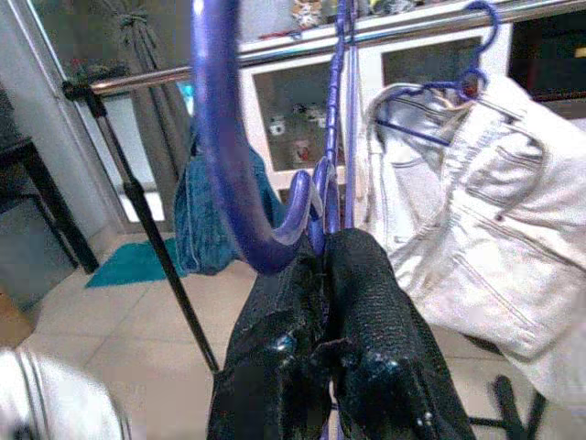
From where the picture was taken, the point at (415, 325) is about 6 centimetres away.
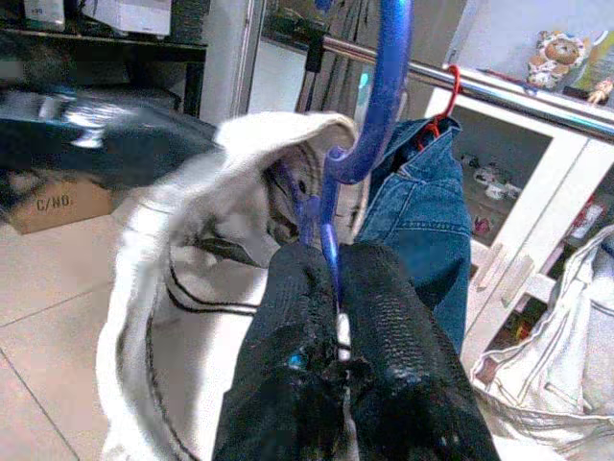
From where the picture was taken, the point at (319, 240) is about 10 centimetres away.
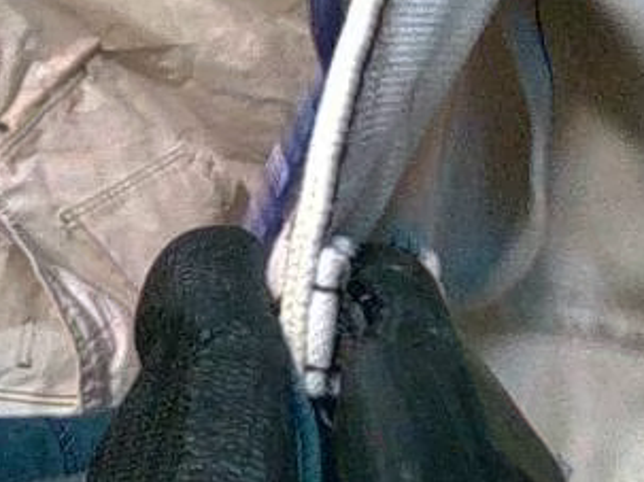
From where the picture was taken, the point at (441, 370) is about 7 centimetres away.
